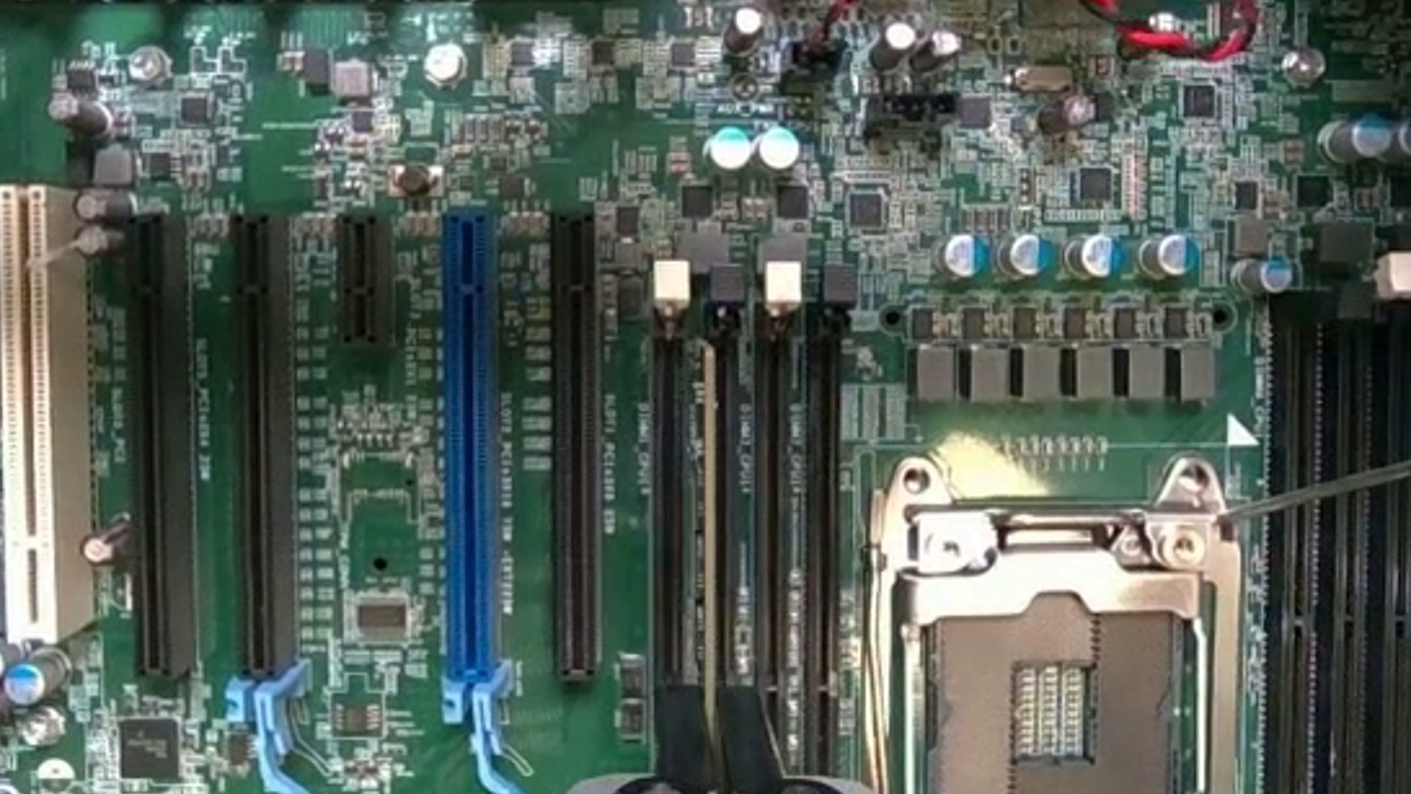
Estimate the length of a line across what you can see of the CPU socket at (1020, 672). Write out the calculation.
Real span ≈ 7.6 cm
Edges: (872, 672), (1241, 672)
Apparent span = 1241 - 872 = 369 px
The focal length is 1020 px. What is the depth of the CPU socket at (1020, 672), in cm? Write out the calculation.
Depth = focal length × real span / apparent span = 1020 × 7.6 / 369 = 21.0 cm
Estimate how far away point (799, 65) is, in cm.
18.8
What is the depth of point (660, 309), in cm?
19.0
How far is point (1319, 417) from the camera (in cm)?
20.4
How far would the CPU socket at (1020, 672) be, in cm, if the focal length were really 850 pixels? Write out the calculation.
Depth = focal length × real span / apparent span = 850 × 7.6 / 369 = 17.5 cm
